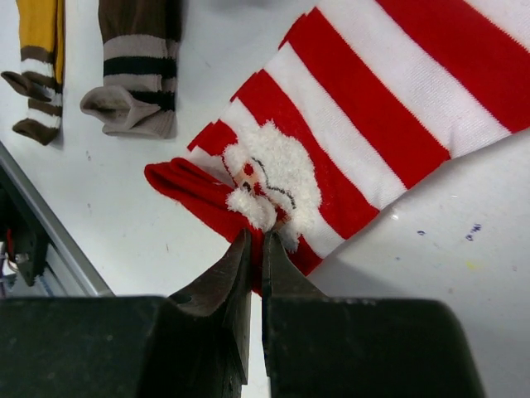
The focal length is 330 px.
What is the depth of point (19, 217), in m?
0.333
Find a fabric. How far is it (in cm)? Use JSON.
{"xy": [382, 90], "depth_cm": 10.9}
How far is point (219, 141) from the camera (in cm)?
15.3
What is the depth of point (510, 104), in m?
0.092
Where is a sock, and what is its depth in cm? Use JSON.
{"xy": [39, 82], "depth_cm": 27.9}
